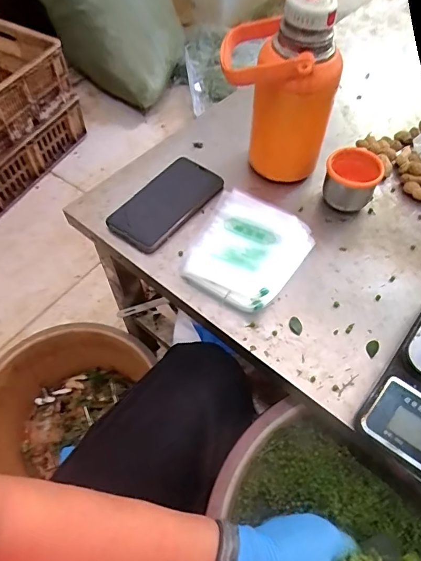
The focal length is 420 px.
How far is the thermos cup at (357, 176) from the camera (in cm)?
54.4
